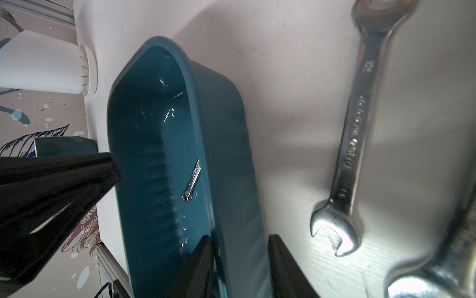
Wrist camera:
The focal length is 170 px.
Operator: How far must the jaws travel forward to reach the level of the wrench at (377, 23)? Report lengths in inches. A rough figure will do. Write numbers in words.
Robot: two inches
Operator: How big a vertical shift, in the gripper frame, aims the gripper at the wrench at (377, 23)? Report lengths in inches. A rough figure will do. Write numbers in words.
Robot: four inches up
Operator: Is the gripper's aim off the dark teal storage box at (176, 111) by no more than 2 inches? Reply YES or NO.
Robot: NO
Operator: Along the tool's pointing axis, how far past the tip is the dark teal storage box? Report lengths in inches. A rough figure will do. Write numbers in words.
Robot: five inches
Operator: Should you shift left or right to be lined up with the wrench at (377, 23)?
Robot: right
